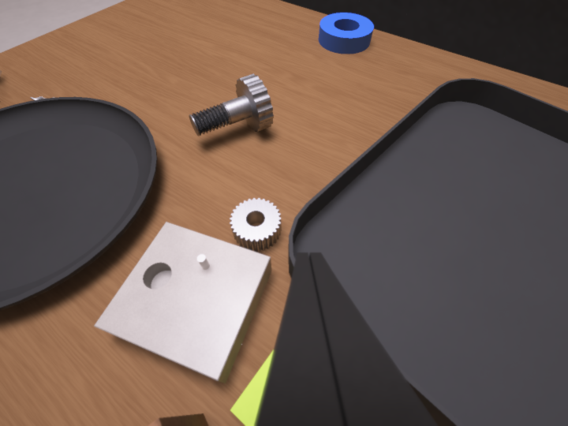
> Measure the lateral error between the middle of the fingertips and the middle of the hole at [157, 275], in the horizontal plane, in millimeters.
88 millimeters.
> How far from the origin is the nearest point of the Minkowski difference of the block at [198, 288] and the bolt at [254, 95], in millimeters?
89 millimeters.
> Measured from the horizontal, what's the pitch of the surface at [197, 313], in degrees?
0 deg.
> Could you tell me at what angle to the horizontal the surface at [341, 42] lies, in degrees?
89 deg.
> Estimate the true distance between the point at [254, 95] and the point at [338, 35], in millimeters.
180 millimeters.
